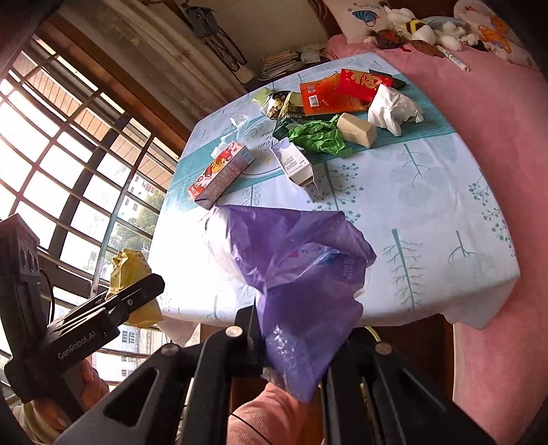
the point at (354, 273) camera range (cm): 8.2
depth diff the point at (119, 285) - the point at (271, 245) (cm): 5.7
dist the point at (137, 287) to the point at (247, 81) (cm): 124.2
depth reading for the point at (424, 102) (cm): 24.5
the point at (369, 207) distance from the point at (424, 102) (cm): 25.6
sensor-to-point at (137, 287) distance (cm): 13.5
